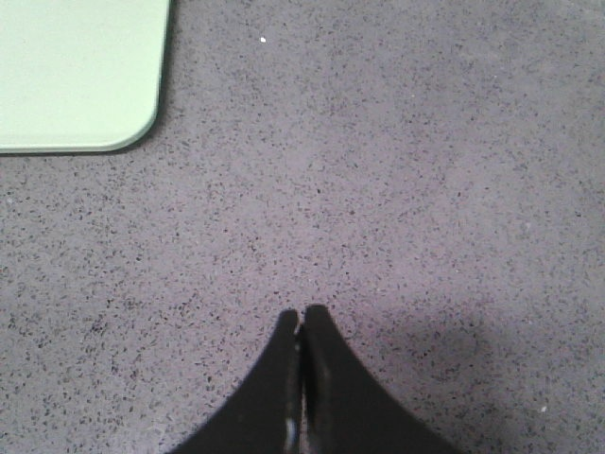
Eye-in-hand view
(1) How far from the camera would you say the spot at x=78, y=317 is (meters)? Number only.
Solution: 0.272
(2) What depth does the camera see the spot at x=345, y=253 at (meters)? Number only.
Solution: 0.291
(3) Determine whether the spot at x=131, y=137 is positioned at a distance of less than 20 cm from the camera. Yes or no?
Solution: no
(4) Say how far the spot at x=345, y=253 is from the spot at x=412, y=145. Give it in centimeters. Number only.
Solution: 9.6
